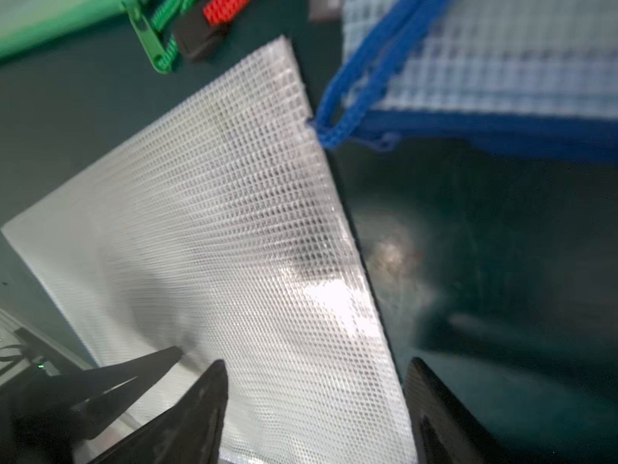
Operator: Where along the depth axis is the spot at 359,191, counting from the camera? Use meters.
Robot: 0.092 meters
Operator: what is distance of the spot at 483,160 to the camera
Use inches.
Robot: 2.9 inches
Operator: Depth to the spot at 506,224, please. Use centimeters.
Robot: 7.8 centimeters
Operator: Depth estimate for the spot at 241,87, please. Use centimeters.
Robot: 9.3 centimeters
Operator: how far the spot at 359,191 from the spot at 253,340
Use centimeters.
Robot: 10.8 centimeters
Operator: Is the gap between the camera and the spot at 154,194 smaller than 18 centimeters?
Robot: Yes
